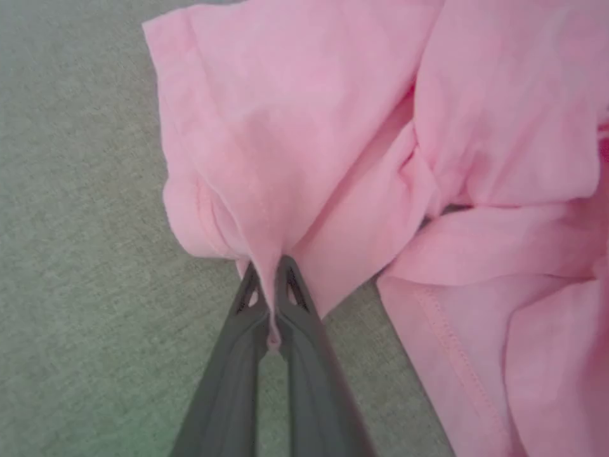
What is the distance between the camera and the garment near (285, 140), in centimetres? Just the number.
10.4
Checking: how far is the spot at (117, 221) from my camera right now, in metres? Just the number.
0.120
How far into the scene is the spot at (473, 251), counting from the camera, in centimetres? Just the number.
10.5
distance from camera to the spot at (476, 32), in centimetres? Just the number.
11.1
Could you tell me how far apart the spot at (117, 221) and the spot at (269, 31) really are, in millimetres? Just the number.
99
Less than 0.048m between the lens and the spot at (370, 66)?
Nope
